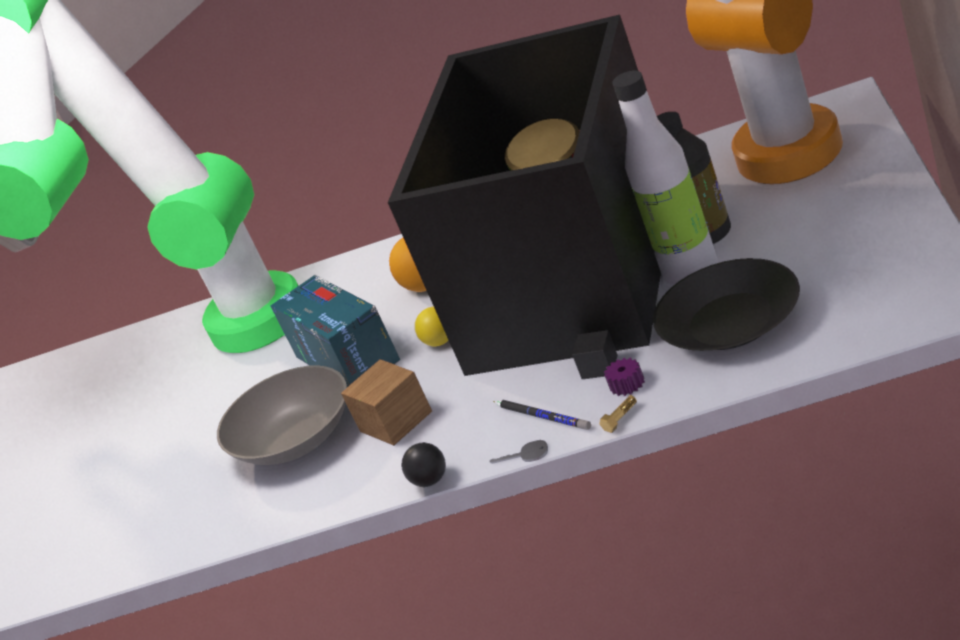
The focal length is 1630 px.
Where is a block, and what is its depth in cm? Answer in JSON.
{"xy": [387, 402], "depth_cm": 162.0}
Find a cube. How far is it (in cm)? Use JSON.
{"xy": [594, 354], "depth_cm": 159.5}
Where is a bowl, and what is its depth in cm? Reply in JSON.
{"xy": [283, 416], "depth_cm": 174.1}
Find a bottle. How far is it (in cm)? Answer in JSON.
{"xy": [662, 185], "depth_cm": 162.4}
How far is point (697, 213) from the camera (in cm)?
165.8
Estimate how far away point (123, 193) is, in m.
4.134
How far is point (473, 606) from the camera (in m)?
2.455
